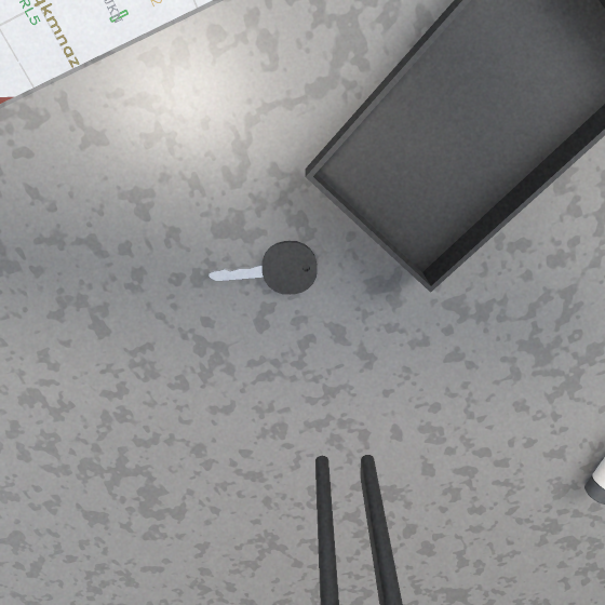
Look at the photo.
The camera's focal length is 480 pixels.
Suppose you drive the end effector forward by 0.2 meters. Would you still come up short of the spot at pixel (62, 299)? no
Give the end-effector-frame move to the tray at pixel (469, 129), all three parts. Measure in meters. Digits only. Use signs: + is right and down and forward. [+0.060, -0.085, +0.111]
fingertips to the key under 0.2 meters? yes
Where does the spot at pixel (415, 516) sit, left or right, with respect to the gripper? right
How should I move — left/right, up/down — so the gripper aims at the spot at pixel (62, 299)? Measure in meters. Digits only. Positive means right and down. [-0.134, -0.002]
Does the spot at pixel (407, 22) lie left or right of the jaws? right
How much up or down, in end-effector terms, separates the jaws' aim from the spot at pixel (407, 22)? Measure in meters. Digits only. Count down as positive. -0.125
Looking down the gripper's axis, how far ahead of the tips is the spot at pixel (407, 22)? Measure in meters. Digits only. 0.114
